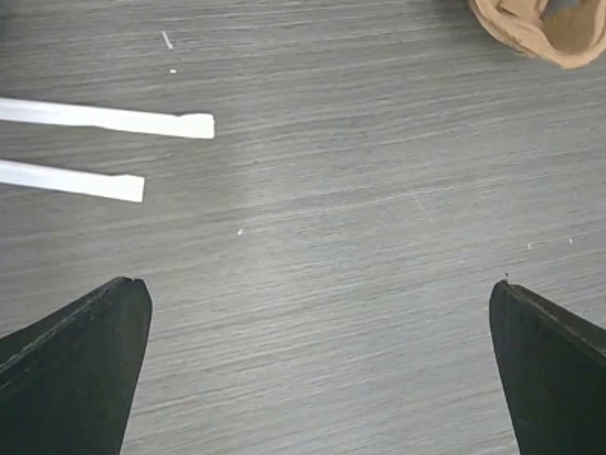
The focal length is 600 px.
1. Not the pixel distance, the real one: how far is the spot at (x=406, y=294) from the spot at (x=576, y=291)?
Estimated: 13.5 cm.
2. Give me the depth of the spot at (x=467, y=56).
38.6 cm or so.
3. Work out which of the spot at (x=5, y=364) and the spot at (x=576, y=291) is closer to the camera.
It's the spot at (x=5, y=364).
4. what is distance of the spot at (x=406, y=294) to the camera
It's about 39.7 cm away.
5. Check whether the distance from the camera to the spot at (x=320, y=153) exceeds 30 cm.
yes
